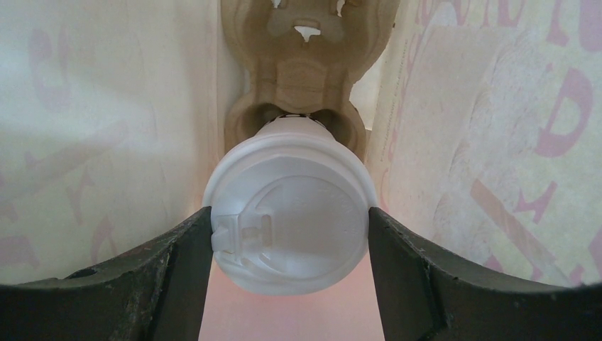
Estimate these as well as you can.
Looking at this photo, what's the depth of the spot at pixel x=381, y=263? Use a full sentence.
Answer: From the look of it, the spot at pixel x=381, y=263 is 4.9in from the camera.
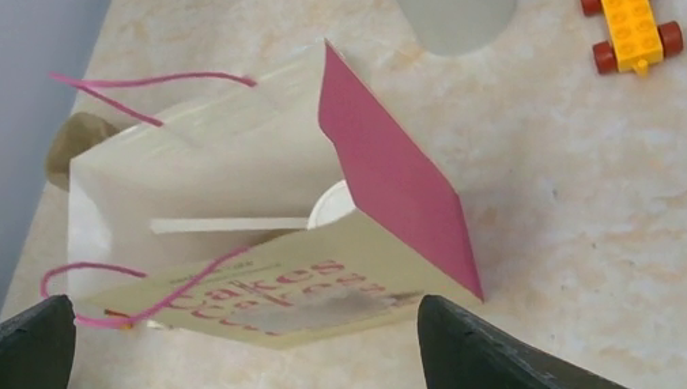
Looking at this photo, what's the depth of the spot at pixel x=206, y=204? Use a full sentence.
Answer: From the look of it, the spot at pixel x=206, y=204 is 18.9in from the camera.
